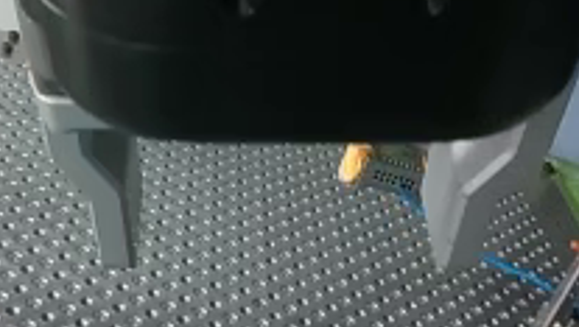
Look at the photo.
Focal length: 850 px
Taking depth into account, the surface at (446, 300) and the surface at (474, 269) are 5.6 centimetres apart.
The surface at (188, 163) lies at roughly 68.0 centimetres from the camera.
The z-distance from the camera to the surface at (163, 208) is 61.5 centimetres.
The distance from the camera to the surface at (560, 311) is 40.5 centimetres.
